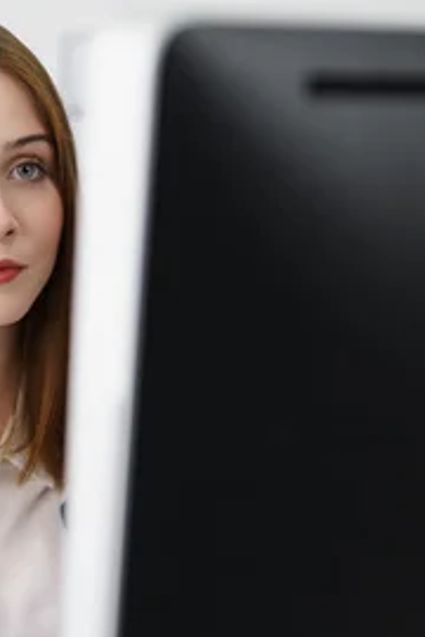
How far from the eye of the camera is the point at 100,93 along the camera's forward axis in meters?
0.42

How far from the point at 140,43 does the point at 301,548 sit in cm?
16

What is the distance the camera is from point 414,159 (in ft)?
1.51

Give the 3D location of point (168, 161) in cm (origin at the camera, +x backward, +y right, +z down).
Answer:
(-41, -1, -4)

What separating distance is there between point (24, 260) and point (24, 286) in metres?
0.02

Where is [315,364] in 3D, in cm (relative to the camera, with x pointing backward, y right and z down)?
(-45, 3, 1)

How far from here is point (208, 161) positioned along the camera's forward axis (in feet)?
1.38

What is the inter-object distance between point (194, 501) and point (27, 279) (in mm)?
773

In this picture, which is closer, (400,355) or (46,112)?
(400,355)

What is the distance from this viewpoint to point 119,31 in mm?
424

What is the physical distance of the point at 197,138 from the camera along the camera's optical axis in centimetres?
42

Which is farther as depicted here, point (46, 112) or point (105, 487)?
point (46, 112)

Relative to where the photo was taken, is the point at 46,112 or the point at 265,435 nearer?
the point at 265,435

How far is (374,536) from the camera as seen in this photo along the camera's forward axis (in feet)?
1.57

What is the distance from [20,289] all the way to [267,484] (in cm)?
76

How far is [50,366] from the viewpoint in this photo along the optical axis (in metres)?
1.29

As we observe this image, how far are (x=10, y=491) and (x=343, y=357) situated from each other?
0.85 meters

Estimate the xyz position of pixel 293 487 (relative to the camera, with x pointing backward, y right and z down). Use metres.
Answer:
(-0.46, 0.03, 0.05)

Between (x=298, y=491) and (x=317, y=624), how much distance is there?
46 mm

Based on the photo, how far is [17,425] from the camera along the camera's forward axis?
128cm

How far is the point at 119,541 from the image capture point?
0.43 meters
